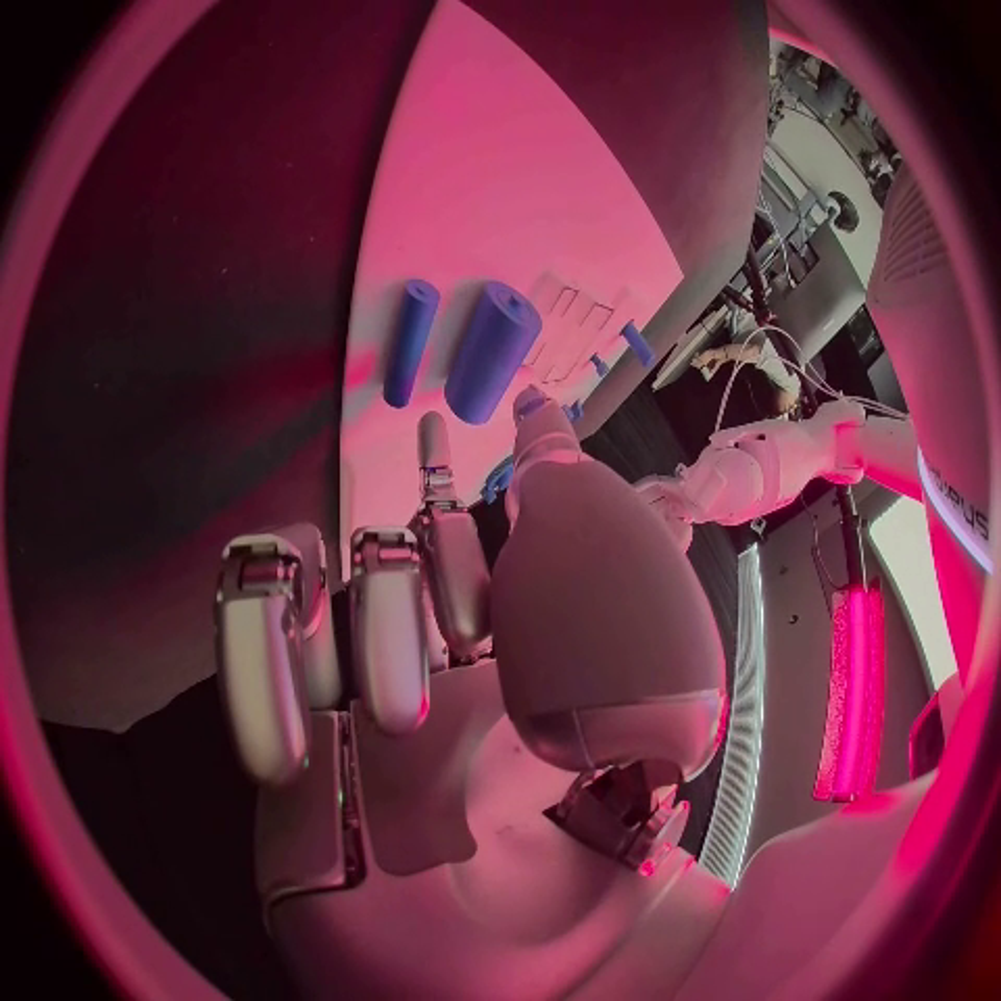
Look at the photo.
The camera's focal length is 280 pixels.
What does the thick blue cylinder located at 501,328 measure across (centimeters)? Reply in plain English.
It measures about 3.1 centimeters.

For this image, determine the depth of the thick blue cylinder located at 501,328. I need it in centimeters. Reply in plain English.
11.6 centimeters, roughly.

